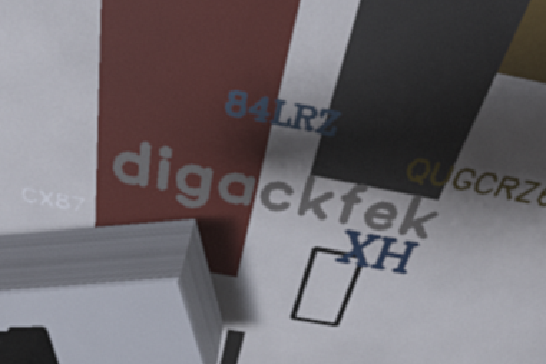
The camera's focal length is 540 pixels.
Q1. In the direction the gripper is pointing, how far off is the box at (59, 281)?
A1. Around 0.048 m to go.

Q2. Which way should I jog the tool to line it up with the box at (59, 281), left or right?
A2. Left, as far as I can tell.

